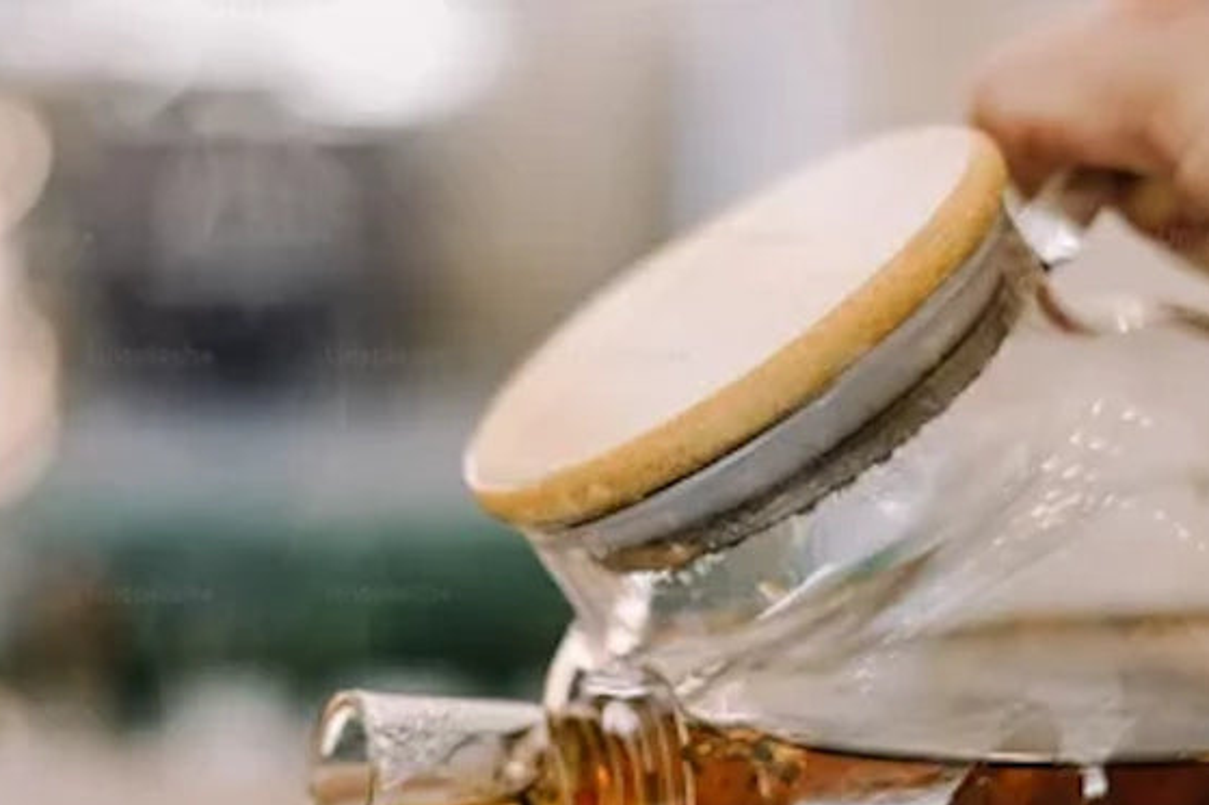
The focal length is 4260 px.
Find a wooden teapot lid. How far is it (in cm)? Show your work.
Pixel: (732, 327)
Opposite edges: (481, 498), (993, 150)
Span in the image = √((993 - 481)² + (498 - 150)²) = 619 px
Real span ≈ 8.9 cm
Distance from the camera = focal length · real span / span in the image = 4260 · 8.9 / 619 = 61.3 cm
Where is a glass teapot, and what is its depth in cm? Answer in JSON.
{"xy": [939, 671], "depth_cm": 62.1}
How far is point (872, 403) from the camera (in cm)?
59.5
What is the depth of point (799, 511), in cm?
60.3
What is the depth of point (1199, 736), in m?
0.615
